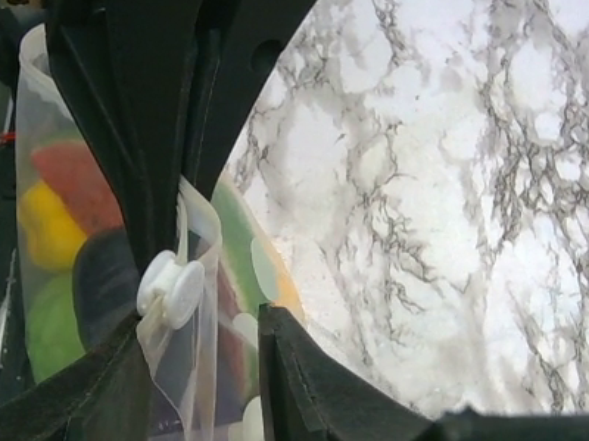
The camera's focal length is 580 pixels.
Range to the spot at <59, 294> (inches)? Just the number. 9.2
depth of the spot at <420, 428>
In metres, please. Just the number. 0.071
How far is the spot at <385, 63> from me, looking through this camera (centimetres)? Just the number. 54.8
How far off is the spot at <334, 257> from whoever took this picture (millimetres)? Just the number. 456
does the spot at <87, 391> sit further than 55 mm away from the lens yes
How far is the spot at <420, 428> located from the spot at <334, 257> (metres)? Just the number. 0.386
